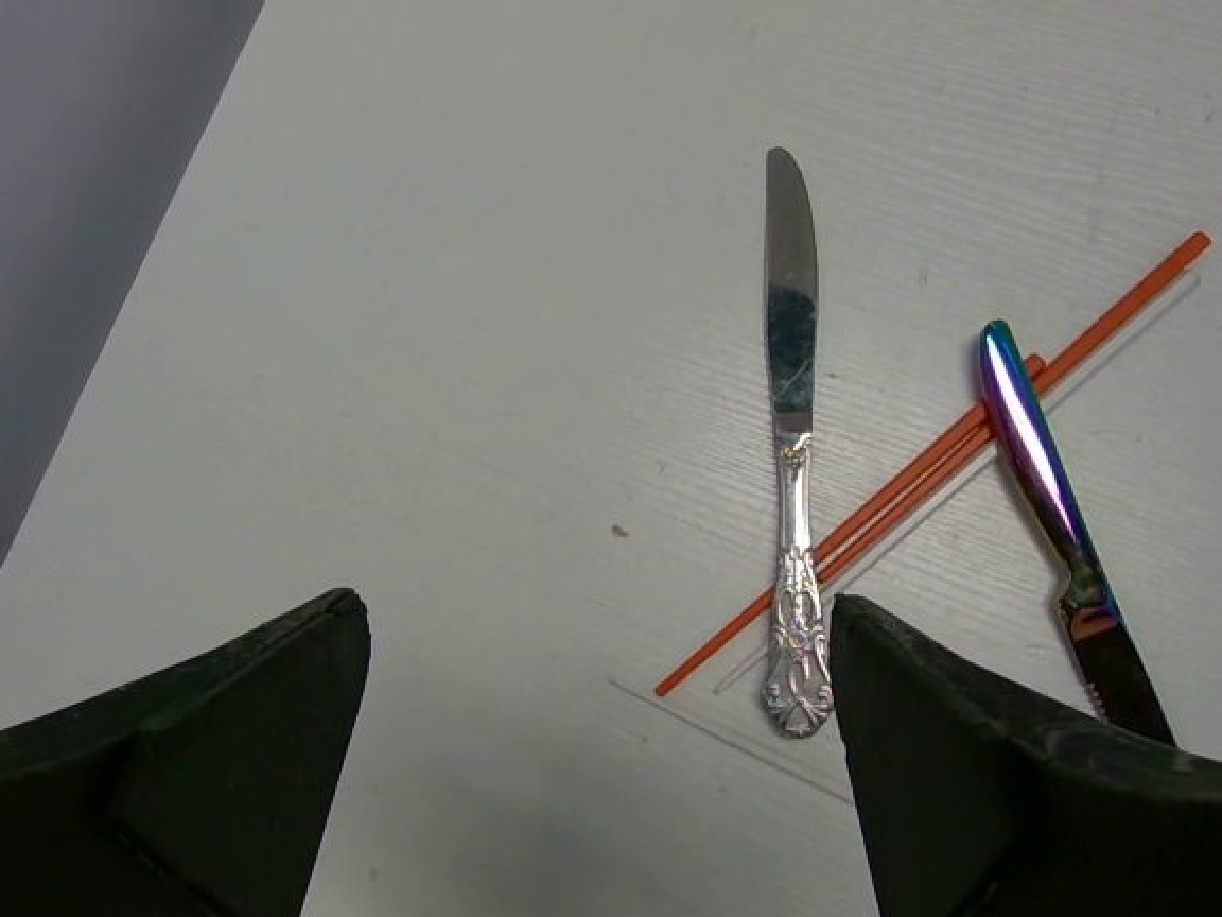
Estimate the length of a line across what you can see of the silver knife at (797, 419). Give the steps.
Physical size ≈ 22.1 cm
Edge pixels: (797, 168), (797, 737)
Size in the image = 737 − 168 = 569 px
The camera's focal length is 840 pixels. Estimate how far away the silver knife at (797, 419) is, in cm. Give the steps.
Depth = focal length × physical size / size in the image = 840 × 22.1 / 569 = 32.6 cm
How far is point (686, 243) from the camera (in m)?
0.34
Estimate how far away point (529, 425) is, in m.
0.34
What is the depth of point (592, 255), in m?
0.34
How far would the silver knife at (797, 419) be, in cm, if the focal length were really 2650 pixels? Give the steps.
Depth = focal length × physical size / size in the image = 2650 × 22.1 / 569 = 102.9 cm
